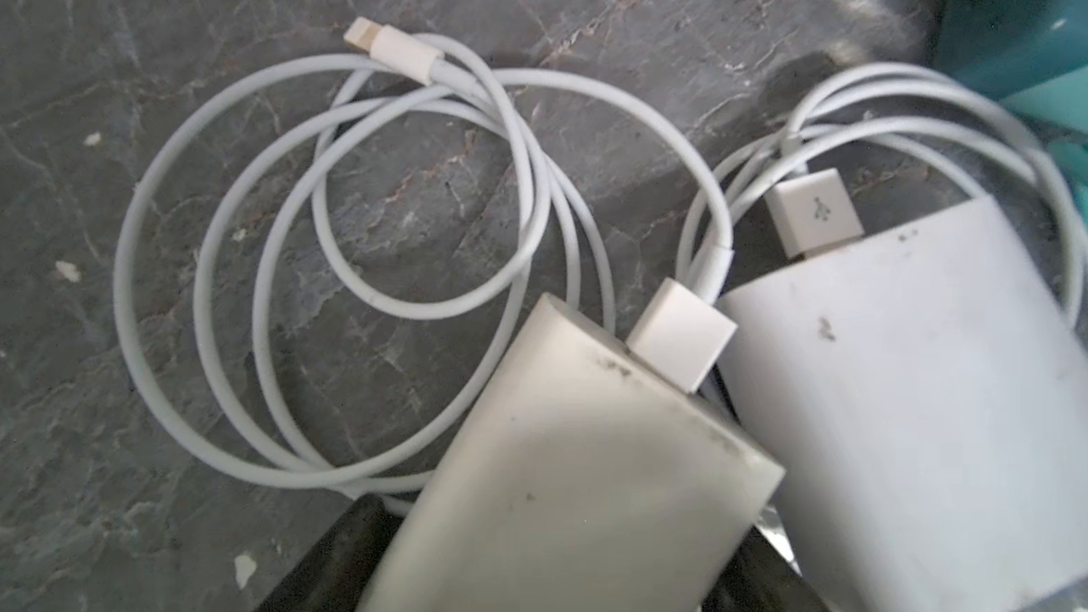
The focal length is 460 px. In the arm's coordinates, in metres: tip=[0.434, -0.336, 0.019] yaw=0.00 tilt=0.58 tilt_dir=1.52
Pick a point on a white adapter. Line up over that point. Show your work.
White adapter: at (973, 484)
Where the gripper would land: (538, 528)
Offset right in the picture ≈ 0.062 m
Offset up in the picture ≈ 0.017 m
Picture right, in the arm's axes = (cos(yaw), sin(yaw)) = (cos(0.00), sin(0.00)) = (1.000, 0.000)
Picture up, in the arm's axes = (-sin(yaw), cos(yaw)) = (0.000, 1.000)
Move = offset right × picture right + offset up × picture up = 0.062 × (1.000, 0.000) + 0.017 × (0.000, 1.000) = (0.062, 0.017) m
Goal = tip + move = (0.434, -0.336) + (0.062, 0.017) = (0.496, -0.319) m
Length of the move = √(0.062² + 0.017²) = 0.064 m
Lined up before the move (within 0.02 m)? 0.064 ≥ 0.02, so no
